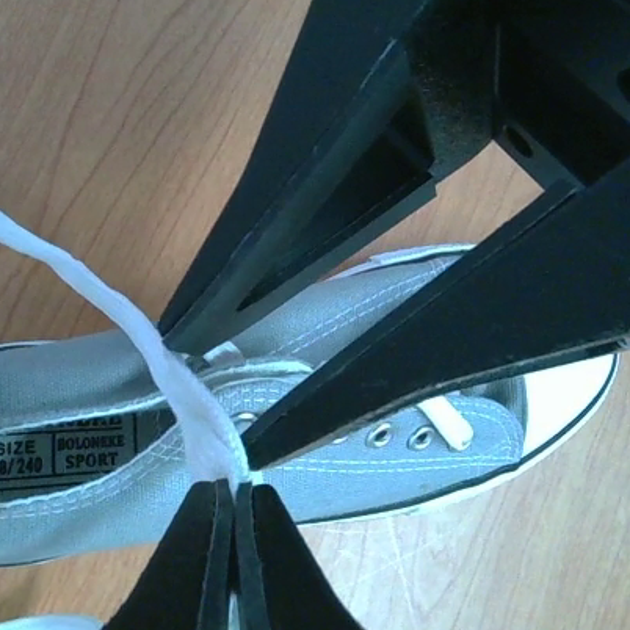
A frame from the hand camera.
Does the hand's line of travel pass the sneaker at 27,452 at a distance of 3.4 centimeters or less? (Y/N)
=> N
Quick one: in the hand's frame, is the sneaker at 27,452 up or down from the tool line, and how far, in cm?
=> down 4.9 centimeters
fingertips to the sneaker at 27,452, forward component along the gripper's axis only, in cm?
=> roughly 7.7 centimeters
